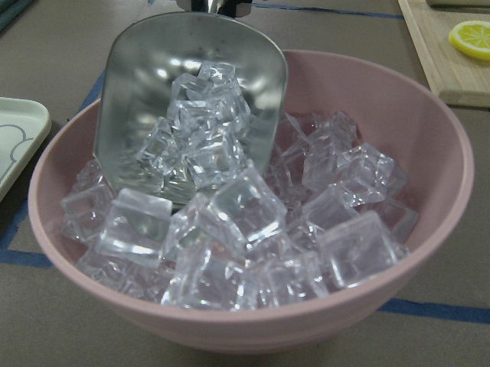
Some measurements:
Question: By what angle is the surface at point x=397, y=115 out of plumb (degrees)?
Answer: 8°

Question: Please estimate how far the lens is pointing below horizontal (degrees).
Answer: 51°

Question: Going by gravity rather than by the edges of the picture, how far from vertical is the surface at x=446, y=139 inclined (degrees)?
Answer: 1°

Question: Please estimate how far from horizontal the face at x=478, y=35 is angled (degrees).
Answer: 5°

